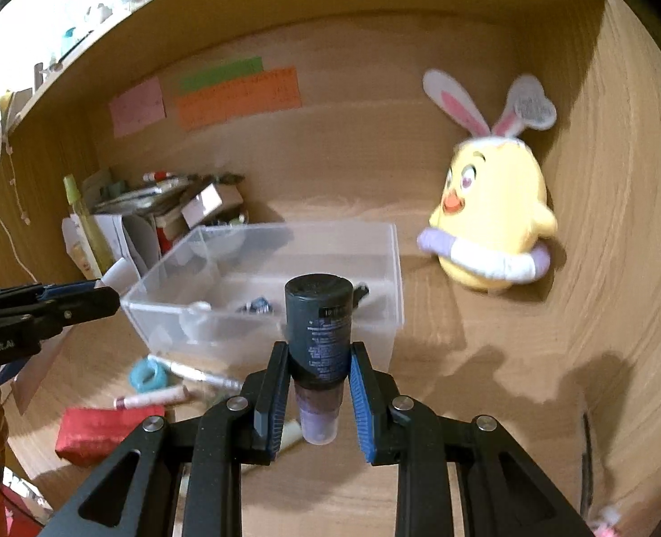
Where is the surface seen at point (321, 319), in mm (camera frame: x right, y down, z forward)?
(-3, 18, 95)

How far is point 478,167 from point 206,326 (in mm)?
297

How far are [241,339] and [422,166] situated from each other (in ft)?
1.06

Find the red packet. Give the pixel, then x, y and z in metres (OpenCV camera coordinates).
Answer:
(105, 429), at (-0.196, 0.139, 0.151)

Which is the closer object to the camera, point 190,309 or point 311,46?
point 190,309

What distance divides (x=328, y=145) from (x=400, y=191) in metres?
0.12

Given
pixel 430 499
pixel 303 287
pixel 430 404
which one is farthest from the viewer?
pixel 430 404

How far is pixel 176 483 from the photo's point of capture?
0.153 ft

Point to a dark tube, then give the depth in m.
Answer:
(319, 330), 0.096 m

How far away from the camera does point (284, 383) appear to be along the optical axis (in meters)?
0.09

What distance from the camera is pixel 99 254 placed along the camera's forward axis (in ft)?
1.07

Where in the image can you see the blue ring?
[148,375]

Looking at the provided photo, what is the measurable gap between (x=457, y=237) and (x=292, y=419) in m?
0.22

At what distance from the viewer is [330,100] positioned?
33.4 cm

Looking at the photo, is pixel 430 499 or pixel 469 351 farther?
pixel 469 351

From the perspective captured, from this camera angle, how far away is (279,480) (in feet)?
0.49

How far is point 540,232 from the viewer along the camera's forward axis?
0.652 ft

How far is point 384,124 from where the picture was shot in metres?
0.34

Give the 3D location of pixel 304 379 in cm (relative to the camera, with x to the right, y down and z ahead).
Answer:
(-1.0, 4.5, 10.5)

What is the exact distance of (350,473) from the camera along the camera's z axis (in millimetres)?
153
